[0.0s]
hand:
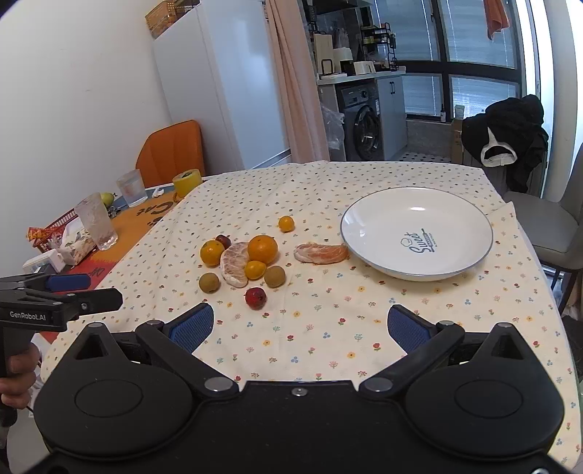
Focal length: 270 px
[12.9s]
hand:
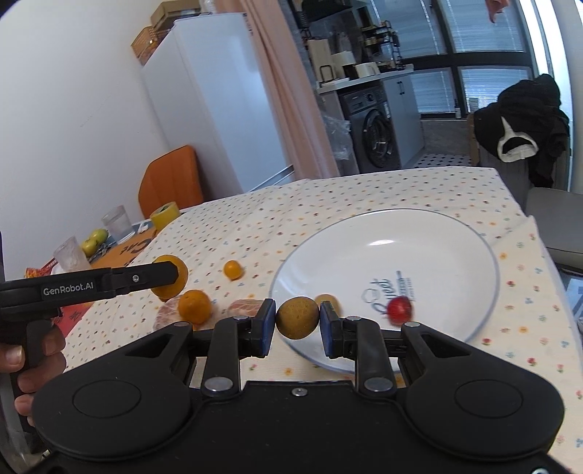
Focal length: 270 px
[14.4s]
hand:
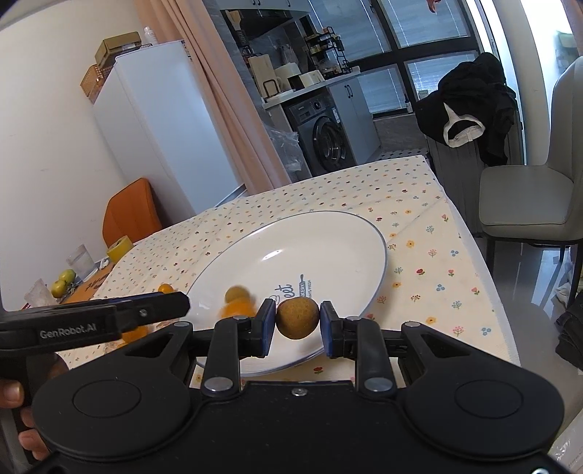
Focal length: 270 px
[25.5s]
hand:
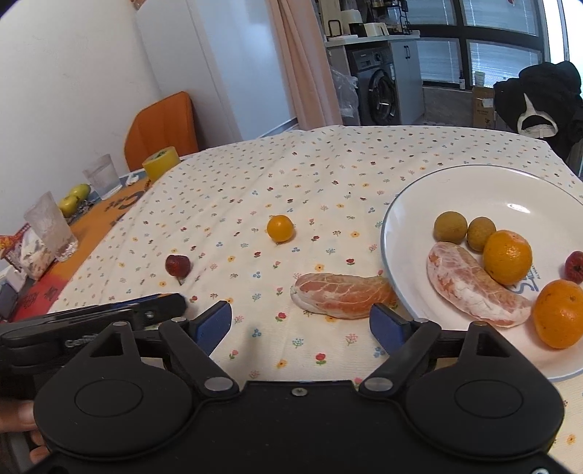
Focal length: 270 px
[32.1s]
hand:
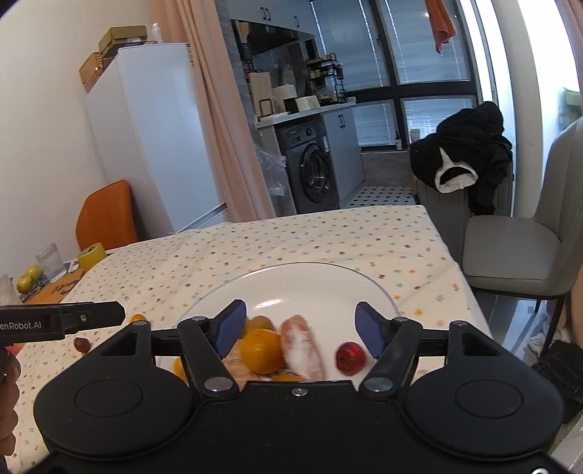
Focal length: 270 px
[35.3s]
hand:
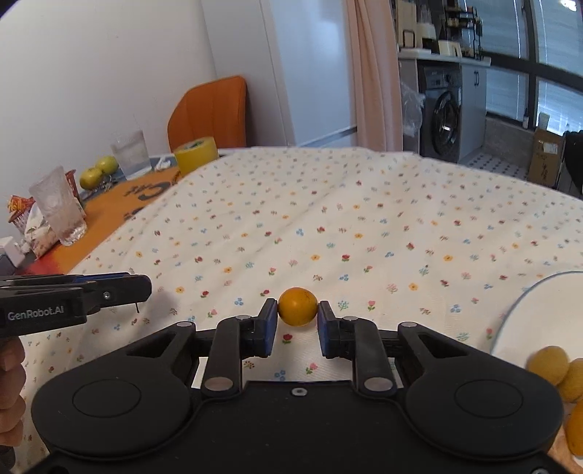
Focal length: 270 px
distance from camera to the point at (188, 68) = 99.8cm
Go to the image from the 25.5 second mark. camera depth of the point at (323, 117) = 118.3cm
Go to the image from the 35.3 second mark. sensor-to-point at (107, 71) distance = 76.4cm
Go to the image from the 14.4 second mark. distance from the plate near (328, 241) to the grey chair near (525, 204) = 75.7cm
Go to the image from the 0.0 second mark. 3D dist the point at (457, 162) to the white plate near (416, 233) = 230.6cm
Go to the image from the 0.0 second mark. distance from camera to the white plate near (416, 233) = 36.4cm
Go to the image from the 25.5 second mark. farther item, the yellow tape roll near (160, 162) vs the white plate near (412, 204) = The yellow tape roll
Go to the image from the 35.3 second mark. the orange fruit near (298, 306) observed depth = 14.1cm
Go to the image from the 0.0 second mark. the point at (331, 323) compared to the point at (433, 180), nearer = The point at (331, 323)
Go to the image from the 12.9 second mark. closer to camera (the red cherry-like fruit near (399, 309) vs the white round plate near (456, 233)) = The red cherry-like fruit
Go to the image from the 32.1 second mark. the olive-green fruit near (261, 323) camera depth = 23.8cm
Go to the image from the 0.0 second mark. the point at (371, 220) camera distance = 39.2cm
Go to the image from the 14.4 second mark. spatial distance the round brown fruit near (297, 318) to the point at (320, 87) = 204.3cm
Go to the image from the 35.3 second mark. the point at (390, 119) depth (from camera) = 105.6cm
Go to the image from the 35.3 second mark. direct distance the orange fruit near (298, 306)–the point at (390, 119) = 114.4cm
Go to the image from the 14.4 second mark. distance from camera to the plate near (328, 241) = 28.7cm
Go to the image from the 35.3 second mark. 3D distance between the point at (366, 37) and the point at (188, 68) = 80.1cm
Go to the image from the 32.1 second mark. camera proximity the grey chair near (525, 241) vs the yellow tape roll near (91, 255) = The yellow tape roll
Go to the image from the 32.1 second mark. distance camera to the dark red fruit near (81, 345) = 26.1cm
